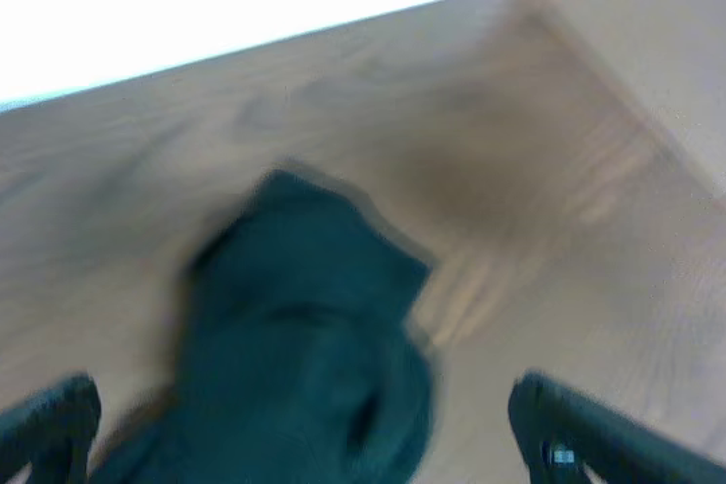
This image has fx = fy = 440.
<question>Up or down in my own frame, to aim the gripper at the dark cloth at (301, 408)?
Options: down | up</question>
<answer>down</answer>
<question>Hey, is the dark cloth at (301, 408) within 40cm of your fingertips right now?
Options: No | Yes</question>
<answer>Yes</answer>
